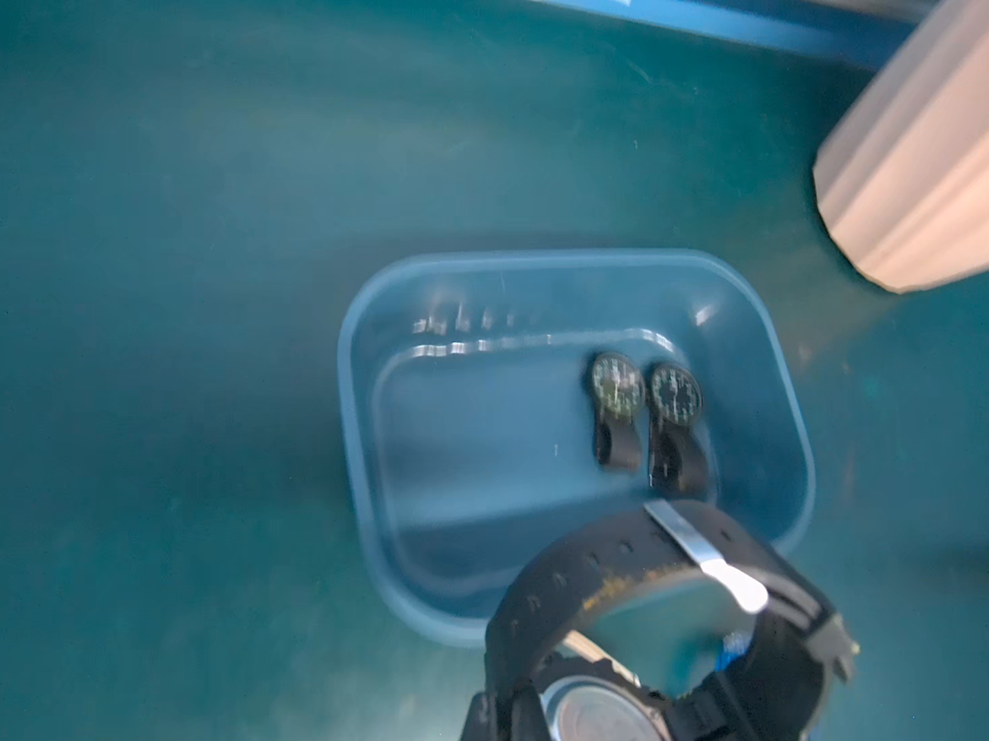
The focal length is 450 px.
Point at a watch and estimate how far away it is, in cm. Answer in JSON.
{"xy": [613, 374], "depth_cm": 28.4}
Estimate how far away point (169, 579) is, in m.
0.213
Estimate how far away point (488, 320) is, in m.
0.260
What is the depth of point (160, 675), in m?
0.205
